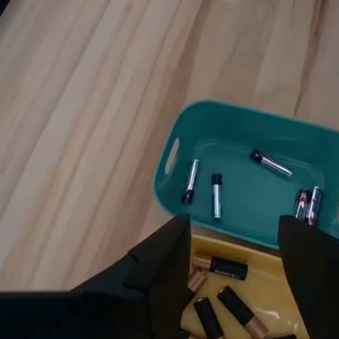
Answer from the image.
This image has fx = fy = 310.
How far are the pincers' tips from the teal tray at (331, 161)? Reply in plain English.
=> Measured from the fingertips, the teal tray at (331, 161) is 7.6 in away.
